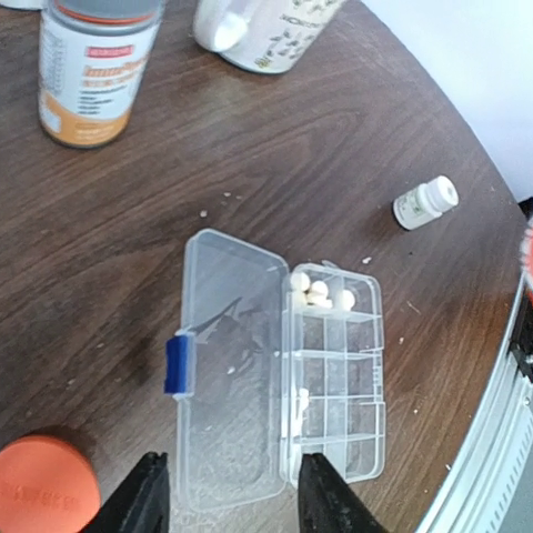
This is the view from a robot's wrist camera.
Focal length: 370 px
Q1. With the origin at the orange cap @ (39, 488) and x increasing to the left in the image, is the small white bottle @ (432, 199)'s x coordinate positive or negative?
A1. negative

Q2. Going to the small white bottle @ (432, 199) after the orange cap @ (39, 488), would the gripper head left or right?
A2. right

